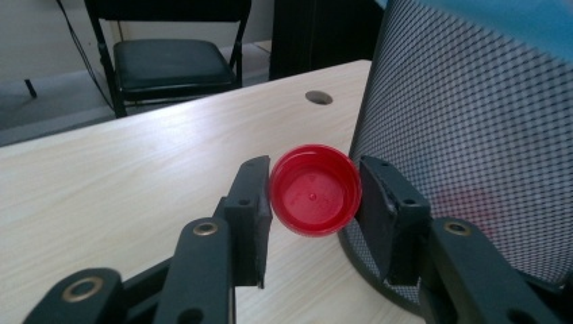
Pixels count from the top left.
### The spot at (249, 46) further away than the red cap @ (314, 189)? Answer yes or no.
Yes

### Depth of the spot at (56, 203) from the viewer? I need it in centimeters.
27.7

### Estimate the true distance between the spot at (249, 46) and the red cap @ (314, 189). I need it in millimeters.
2159

